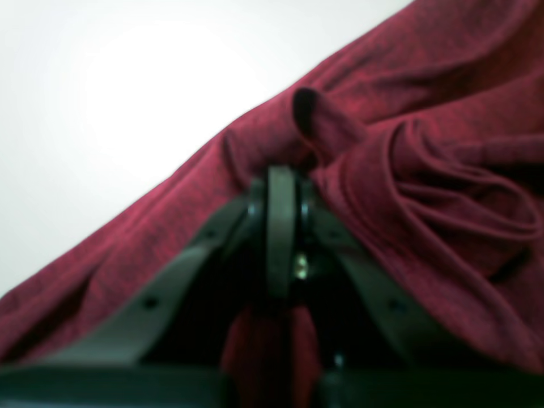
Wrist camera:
Input: Work out how far pixel (365,51) is from the camera's viewpoint. Roughly is fine. Say it as you would aloud.
Output: thirteen centimetres
Input: What depth would a depth sensor at the camera report for pixel (346,38)? Roughly is fine. Say it as you would aloud.
Output: fourteen centimetres
Input: Less than 30 centimetres from the camera: is that where pixel (196,149) is?
Output: yep
Input: What's the distance from my viewpoint to pixel (70,124)? Roughly is fine. Say it as you would aloud.
Output: fourteen centimetres
